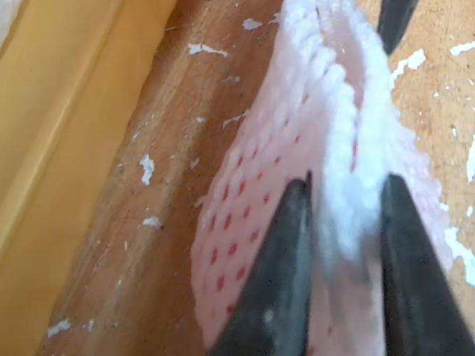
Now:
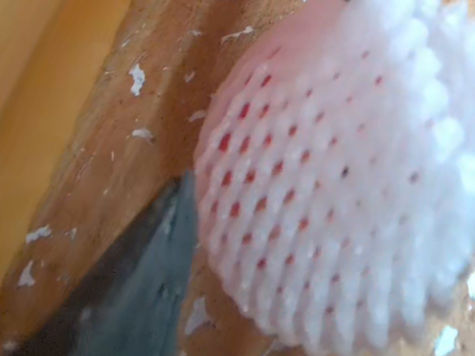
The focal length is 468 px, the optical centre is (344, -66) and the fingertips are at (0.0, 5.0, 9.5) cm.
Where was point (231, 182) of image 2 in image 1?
[217, 258]
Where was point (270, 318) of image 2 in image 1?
out of view
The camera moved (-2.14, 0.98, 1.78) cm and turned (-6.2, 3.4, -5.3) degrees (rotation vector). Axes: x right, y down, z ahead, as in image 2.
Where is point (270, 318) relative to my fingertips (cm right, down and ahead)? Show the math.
Match in image 1: out of view, so can't triangulate
Depth ≈ 9.1 cm
Right of the camera ≈ -1.4 cm
Down from the camera ≈ 7.0 cm
From the fingertips = (right, down, depth) - fingertips = (-1.4, 7.0, 9.1) - (0.0, 5.0, 9.5) = (-1.4, 2.0, -0.4) cm
Between the fingers? maybe
